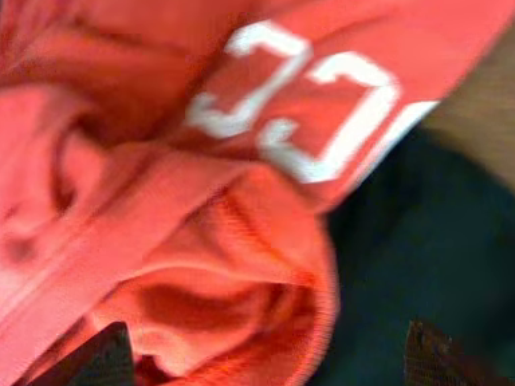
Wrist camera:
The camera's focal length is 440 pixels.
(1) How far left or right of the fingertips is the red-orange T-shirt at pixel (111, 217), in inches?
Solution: Around 2.1 inches to the left.
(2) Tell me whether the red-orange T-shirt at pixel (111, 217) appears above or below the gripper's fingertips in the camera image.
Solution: In the camera image, the red-orange T-shirt at pixel (111, 217) is above the gripper's fingertips.
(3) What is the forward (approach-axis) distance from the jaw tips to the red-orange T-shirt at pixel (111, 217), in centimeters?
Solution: Approximately 5.4 centimeters.
